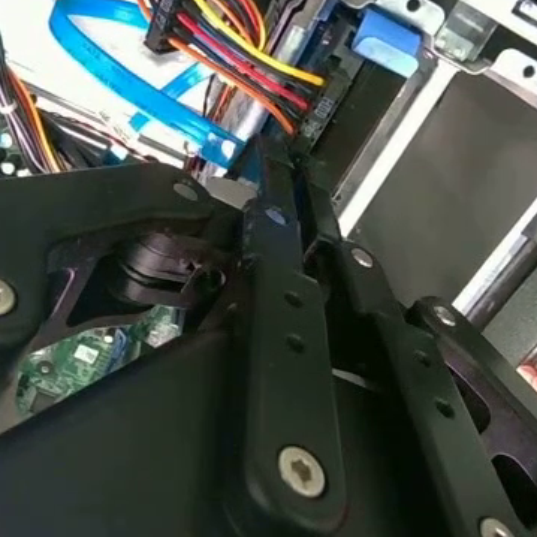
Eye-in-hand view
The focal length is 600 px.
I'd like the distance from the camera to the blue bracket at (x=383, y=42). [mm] 148mm
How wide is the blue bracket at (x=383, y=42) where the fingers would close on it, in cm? 1.7cm
